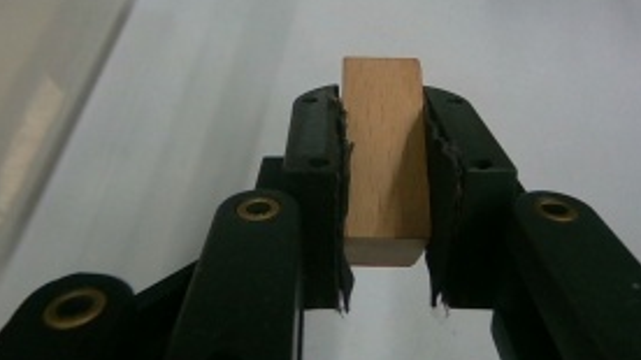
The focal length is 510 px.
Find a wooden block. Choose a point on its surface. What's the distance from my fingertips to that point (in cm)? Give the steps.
Where the fingertips would meet: at (372, 147), depth ~ 11.4 cm
Wooden block: at (386, 231), depth ~ 8.2 cm
Ahead = object depth - fingertip depth = 8.2 - 11.4 = -3.2 cm
Right of the fingertips ~ 0.0 cm
Down from the fingertips ~ 1.2 cm
Total distance = sqrt(ahead**2 + right**2 + down**2) = sqrt((-3.2)**2 + 0.0**2 + 1.2**2) = 3.4 cm
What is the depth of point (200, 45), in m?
0.197
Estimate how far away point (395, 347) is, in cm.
15.1
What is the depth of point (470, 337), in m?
0.154
